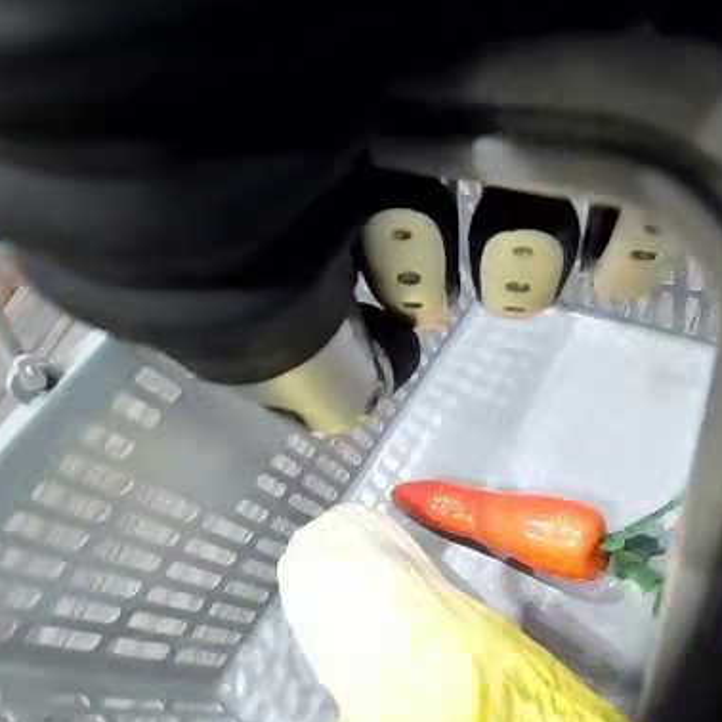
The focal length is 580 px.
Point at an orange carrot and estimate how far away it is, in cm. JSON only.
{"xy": [552, 535], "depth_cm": 29.7}
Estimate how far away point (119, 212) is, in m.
0.059
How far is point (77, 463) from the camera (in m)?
0.254
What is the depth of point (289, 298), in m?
0.079
